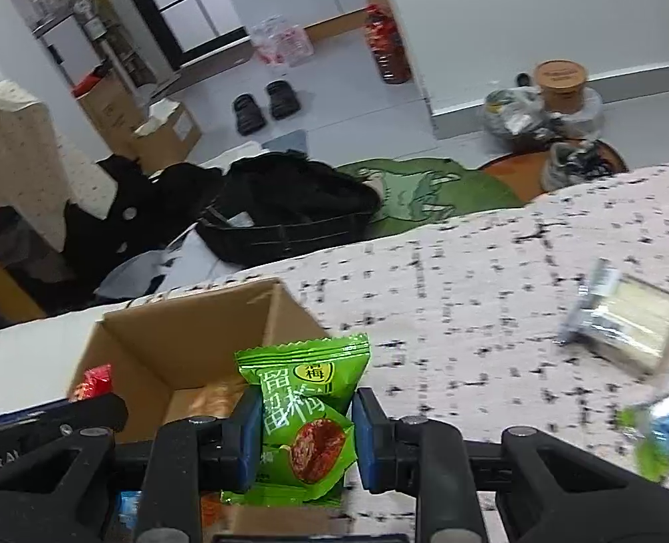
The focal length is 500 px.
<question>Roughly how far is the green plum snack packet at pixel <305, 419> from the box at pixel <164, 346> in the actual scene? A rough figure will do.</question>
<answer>25 cm</answer>
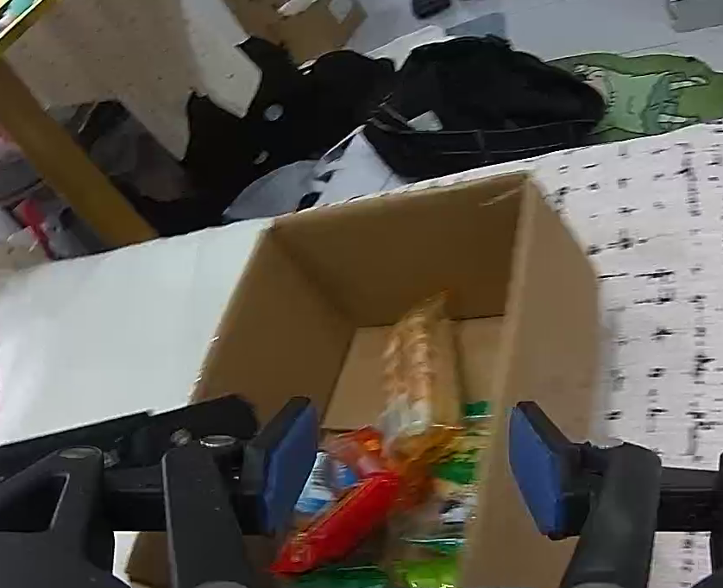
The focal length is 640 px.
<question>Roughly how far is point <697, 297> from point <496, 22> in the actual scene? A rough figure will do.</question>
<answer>142 cm</answer>
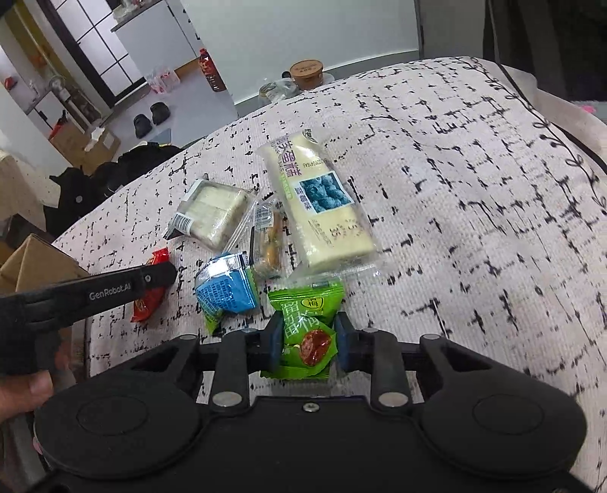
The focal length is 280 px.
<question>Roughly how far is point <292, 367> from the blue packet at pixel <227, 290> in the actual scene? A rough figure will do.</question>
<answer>7 cm</answer>
